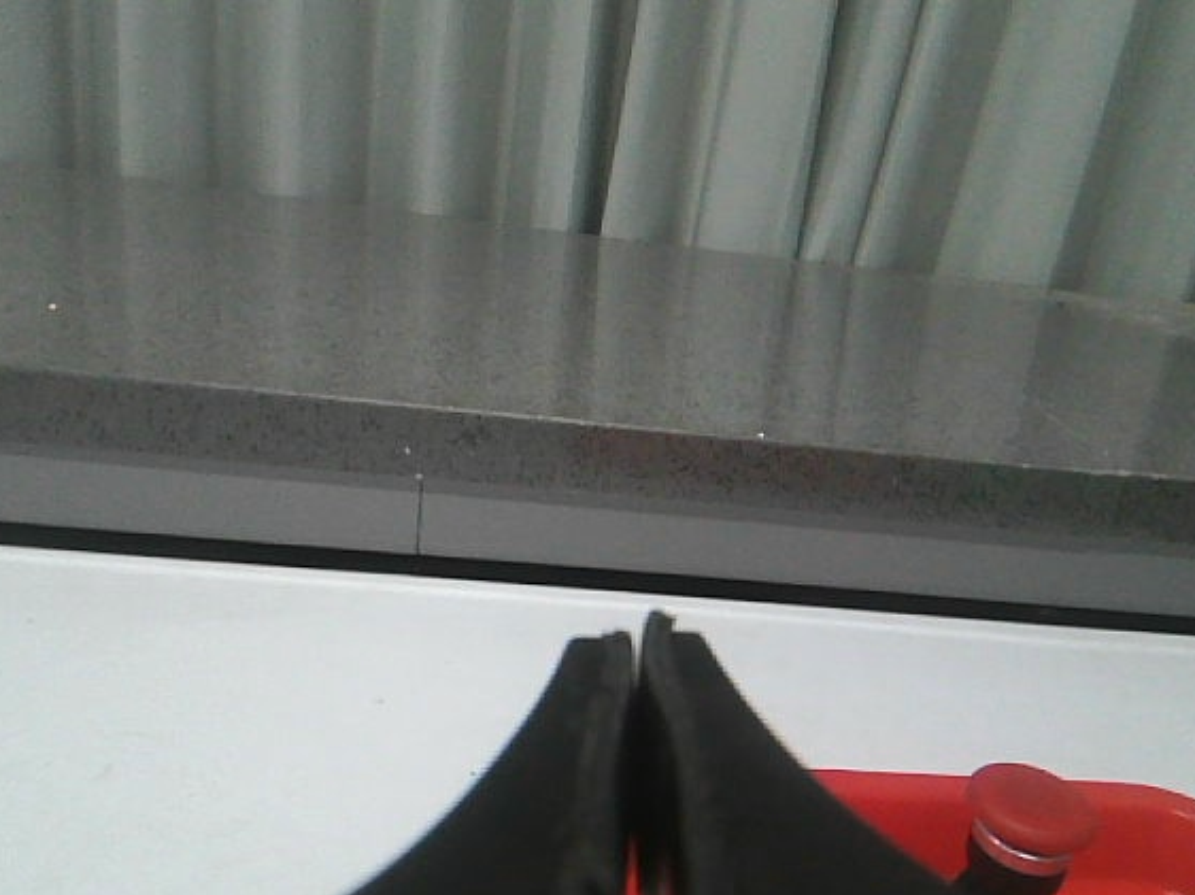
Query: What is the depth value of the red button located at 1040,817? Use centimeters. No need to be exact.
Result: From the viewpoint of this photo, the red button located at 1040,817 is 31 cm away.
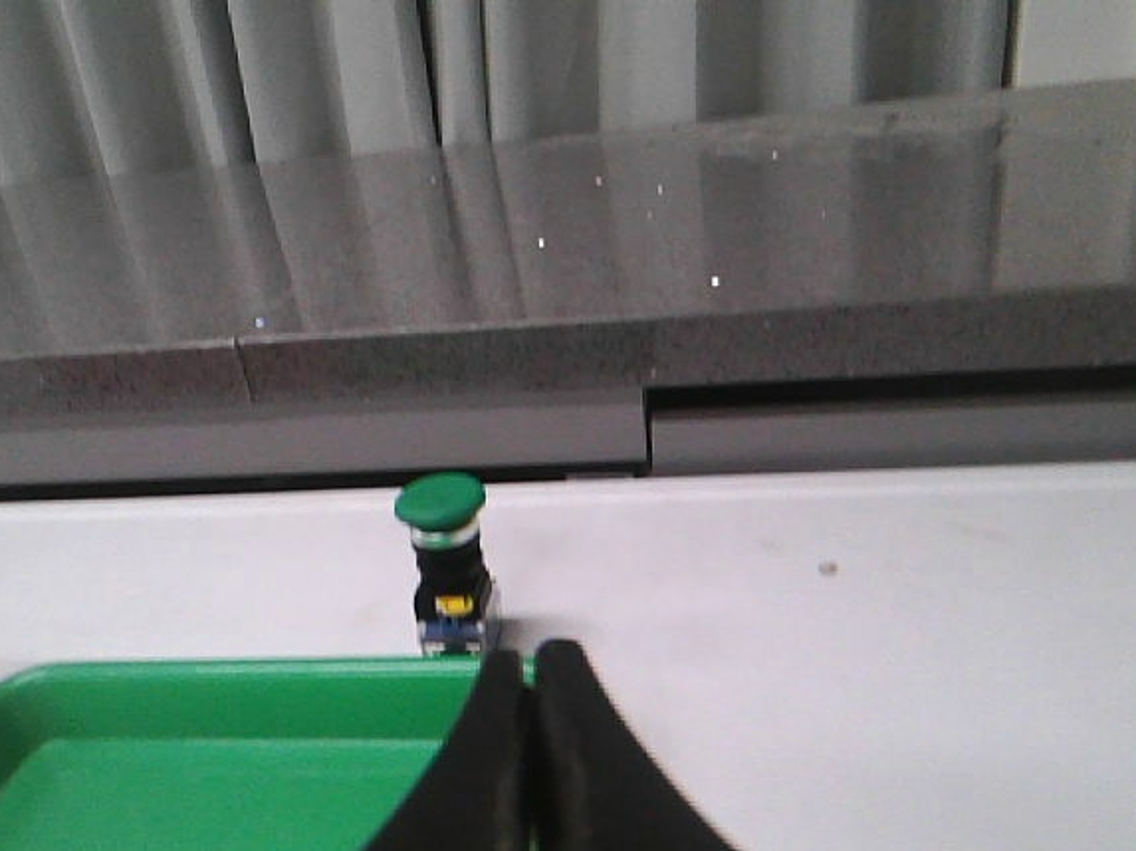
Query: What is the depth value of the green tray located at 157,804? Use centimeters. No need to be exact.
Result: From the viewpoint of this photo, the green tray located at 157,804 is 37 cm away.
